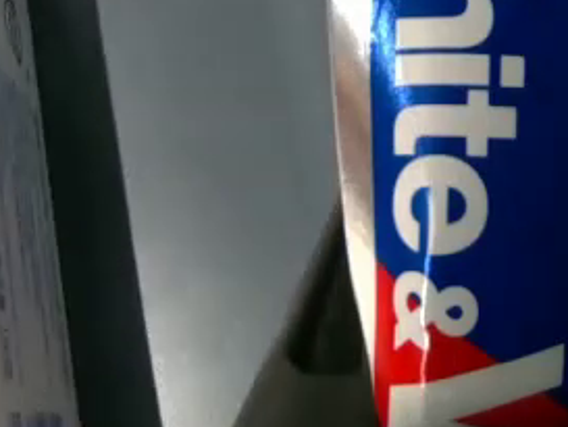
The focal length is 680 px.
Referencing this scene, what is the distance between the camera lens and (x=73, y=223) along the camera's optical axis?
0.21 metres

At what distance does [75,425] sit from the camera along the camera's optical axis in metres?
0.19

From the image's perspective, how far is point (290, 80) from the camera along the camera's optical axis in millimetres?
229

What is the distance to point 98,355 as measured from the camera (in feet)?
0.66

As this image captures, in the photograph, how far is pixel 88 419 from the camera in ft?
0.64

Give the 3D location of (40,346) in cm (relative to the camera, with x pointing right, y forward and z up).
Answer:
(-5.7, 18.1, -3.2)

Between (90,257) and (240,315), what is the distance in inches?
1.85

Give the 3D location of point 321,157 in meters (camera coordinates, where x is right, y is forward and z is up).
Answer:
(0.013, 0.218, 0.018)

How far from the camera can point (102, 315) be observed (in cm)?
20.3

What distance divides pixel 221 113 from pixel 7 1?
2.72 inches

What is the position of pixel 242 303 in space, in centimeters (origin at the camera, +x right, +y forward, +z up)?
(-1.0, 19.8, -2.5)

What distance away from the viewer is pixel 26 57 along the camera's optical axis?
22.8cm

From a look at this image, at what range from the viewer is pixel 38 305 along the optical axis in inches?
7.37

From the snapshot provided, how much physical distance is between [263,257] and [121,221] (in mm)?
42

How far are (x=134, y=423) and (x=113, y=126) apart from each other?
0.293 feet

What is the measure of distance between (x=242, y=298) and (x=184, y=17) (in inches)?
3.98

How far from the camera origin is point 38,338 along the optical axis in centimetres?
18.2

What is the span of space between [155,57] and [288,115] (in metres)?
0.05
